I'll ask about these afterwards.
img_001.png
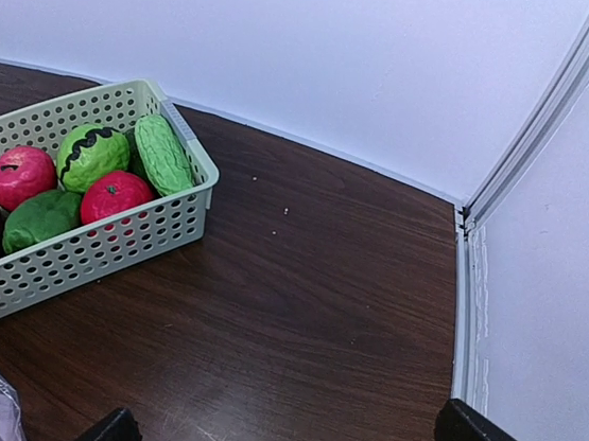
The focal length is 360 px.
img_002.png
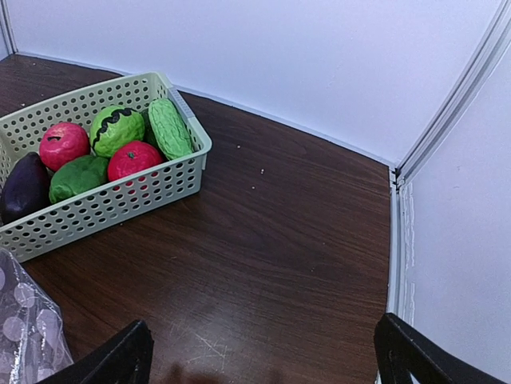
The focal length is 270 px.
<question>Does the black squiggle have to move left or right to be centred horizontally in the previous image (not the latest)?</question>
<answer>right</answer>
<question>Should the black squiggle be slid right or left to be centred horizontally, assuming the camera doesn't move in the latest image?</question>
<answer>right</answer>
